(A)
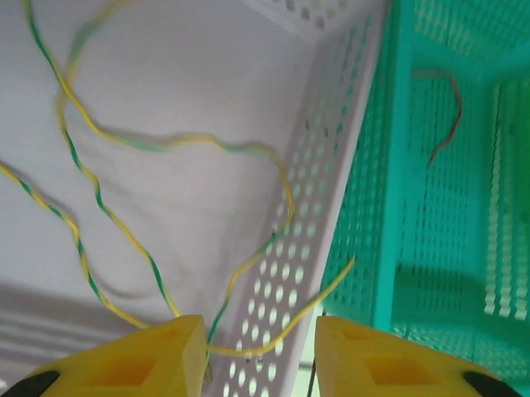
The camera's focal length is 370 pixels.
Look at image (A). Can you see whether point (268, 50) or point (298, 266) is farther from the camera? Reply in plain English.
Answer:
Comparing point (268, 50) with point (298, 266), the object at greater depth is point (268, 50).
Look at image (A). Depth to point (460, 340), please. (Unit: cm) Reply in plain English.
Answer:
Measured from the camera, point (460, 340) is 33.6 cm away.
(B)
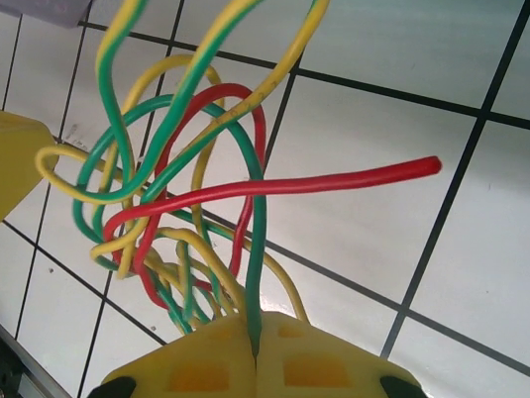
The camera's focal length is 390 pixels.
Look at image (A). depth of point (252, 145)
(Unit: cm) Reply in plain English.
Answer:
By my estimate, point (252, 145) is 29.4 cm from the camera.
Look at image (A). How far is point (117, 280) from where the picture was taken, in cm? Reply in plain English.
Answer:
The z-distance from the camera to point (117, 280) is 24.3 cm.
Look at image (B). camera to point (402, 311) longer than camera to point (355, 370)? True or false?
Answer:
True.
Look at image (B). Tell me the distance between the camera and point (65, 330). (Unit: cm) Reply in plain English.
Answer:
The estimated depth of point (65, 330) from the camera is 32.7 cm.
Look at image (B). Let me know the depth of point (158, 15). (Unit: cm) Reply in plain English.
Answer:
Looking through the camera, point (158, 15) is about 27.3 cm away.
